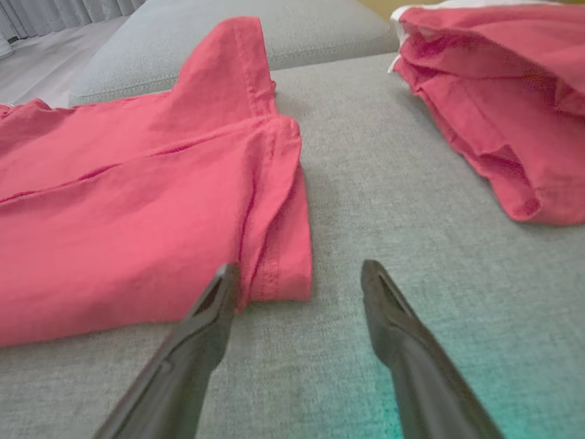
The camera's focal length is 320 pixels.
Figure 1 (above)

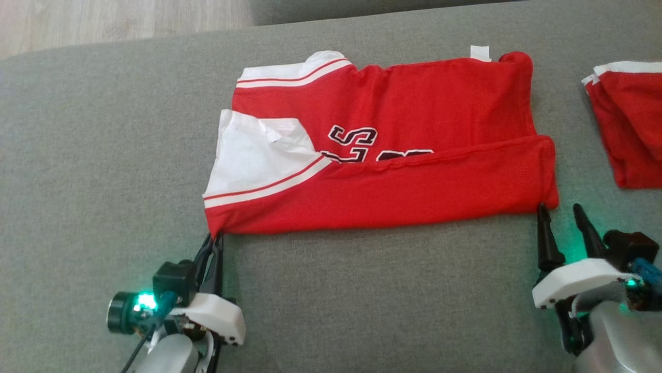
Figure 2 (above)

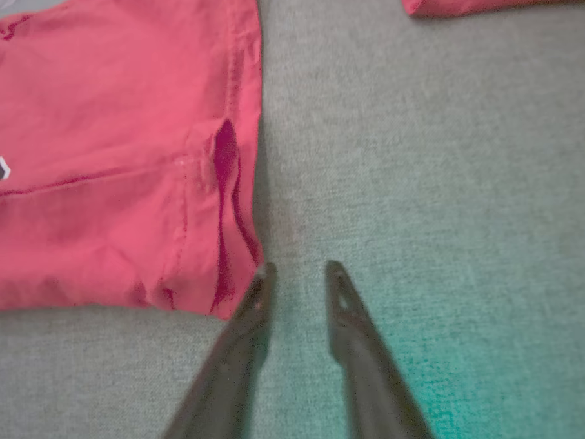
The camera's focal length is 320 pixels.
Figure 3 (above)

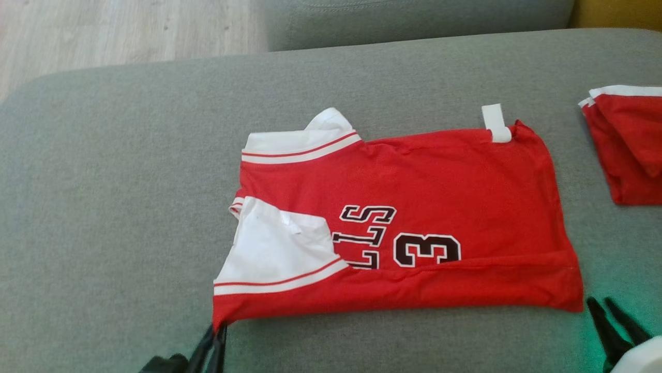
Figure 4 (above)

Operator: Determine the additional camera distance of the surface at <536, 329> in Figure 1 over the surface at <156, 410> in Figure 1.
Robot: ~1.6 inches.
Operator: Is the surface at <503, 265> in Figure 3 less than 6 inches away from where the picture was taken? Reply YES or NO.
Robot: YES.
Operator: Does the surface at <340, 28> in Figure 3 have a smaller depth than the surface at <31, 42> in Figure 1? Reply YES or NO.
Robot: YES.
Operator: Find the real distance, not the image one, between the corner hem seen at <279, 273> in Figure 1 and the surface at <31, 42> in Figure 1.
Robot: ~151.5 inches.
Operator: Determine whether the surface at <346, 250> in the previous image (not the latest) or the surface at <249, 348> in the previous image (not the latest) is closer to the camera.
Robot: The surface at <249, 348> in the previous image (not the latest).
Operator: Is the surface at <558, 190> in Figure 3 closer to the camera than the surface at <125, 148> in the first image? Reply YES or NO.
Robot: YES.
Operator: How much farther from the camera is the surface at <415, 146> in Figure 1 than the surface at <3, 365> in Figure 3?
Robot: 2.0 inches.
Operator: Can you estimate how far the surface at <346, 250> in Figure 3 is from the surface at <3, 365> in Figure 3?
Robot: ~5.8 inches.
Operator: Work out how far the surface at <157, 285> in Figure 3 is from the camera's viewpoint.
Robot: ~3.9 inches.
